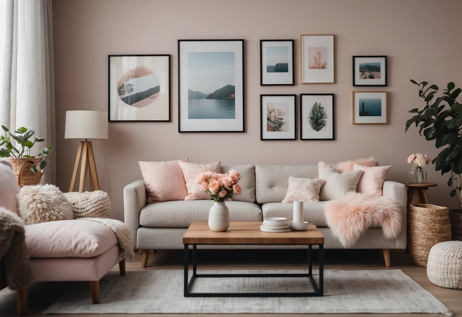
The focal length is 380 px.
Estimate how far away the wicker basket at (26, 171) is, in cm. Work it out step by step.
Edge pixels: (13, 172), (42, 172)
Actual size ≈ 23.8 cm
Size in pixels = 42 - 13 = 29 px
Distance = focal length * actual size / size in pixels = 380 * 23.8 / 29 = 311.9 cm
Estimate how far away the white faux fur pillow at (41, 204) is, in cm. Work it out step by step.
Edge pixels: (17, 205), (71, 205)
Actual size ≈ 36.1 cm
Size in pixels = 71 - 17 = 54 px
Distance = focal length * actual size / size in pixels = 380 * 36.1 / 54 = 254.0 cm
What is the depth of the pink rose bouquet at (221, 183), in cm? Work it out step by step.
Edge pixels: (195, 180), (239, 180)
Actual size ≈ 29.6 cm
Size in pixels = 239 - 195 = 44 px
Distance = focal length * actual size / size in pixels = 380 * 29.6 / 44 = 255.6 cm
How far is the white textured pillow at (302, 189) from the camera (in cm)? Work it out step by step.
Edge pixels: (282, 200), (319, 201)
Actual size ≈ 35.0 cm
Size in pixels = sqrt((319 - 282)^2 + (201 - 200)^2) = 37 px
Distance = focal length * actual size / size in pixels = 380 * 35.0 / 37 = 359.5 cm
